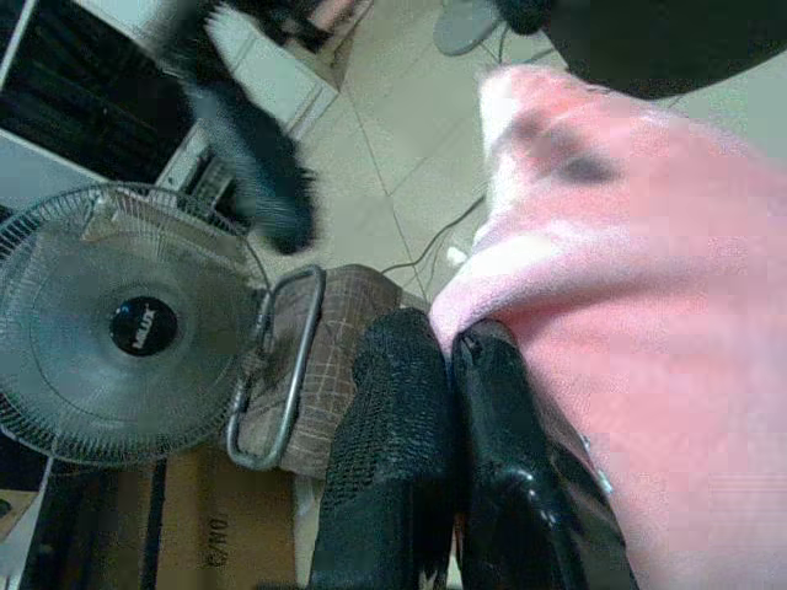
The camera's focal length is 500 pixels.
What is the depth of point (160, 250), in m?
0.835
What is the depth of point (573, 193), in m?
0.121
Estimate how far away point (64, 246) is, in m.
0.760
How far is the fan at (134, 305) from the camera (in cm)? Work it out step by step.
Actual size ≈ 46.0 cm
Edges: (134, 184), (134, 461)
Size in pixels = 461 - 184 = 277 px
Depth = focal length * actual size / size in pixels = 500 * 46.0 / 277 = 83.0 cm
